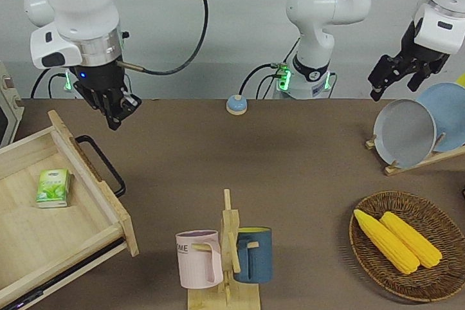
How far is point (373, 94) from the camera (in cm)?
77.8
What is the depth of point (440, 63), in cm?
75.3
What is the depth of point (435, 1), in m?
0.608
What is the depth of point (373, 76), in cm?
73.7
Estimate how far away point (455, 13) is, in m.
0.599
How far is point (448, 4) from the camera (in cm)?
59.5
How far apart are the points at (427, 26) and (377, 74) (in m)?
0.131
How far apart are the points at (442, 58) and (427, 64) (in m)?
0.046
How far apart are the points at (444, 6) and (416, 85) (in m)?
0.215
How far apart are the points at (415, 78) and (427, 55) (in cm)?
12.4
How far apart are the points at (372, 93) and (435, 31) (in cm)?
18.5
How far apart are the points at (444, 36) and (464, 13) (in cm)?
4.6
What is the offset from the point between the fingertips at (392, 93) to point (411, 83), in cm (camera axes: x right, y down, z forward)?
4.2, -2.1, 0.2
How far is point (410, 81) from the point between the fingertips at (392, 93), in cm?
4.7
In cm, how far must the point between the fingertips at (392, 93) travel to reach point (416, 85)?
4.9
